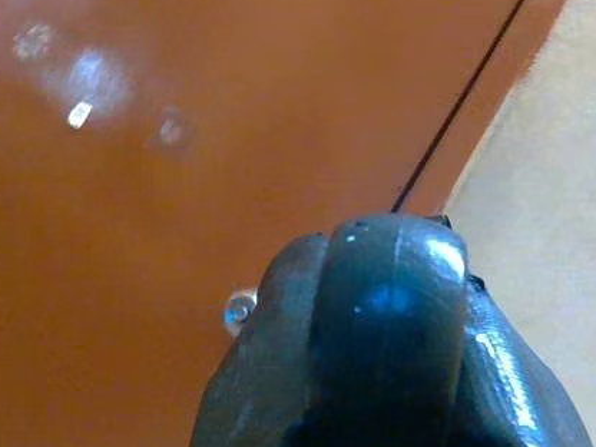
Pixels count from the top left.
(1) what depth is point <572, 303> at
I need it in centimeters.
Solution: Depth: 47 centimeters.
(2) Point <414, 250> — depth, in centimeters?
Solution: It's 6 centimeters away.
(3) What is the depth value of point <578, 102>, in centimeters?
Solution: 51 centimeters or so.
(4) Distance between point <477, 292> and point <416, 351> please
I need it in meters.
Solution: They're about 0.02 meters apart.
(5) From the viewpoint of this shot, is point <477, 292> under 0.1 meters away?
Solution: yes
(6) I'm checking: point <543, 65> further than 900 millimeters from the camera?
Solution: no
